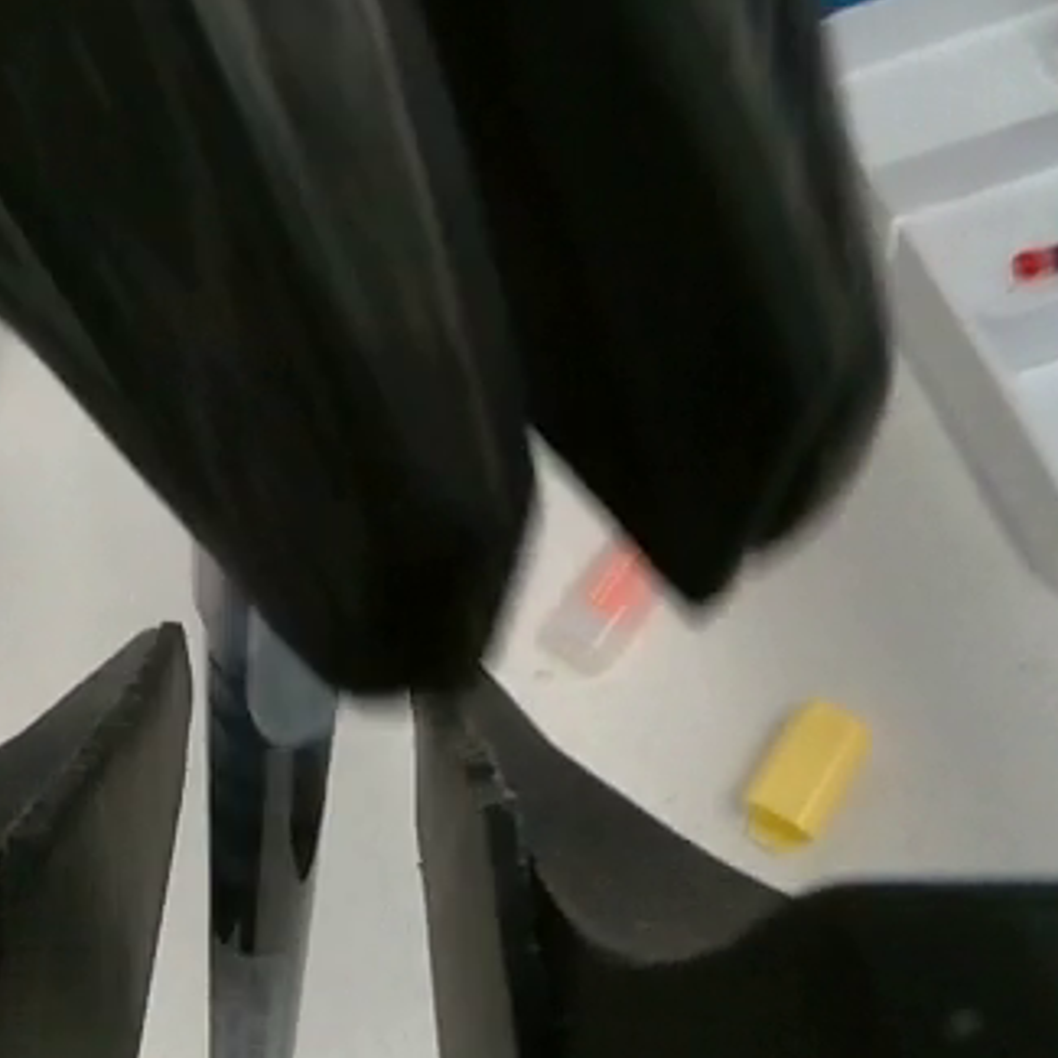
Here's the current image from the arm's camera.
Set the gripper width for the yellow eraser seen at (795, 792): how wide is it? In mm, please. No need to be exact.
24

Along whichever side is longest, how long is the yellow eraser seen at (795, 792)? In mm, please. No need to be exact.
45

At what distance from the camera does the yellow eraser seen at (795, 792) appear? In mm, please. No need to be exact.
373

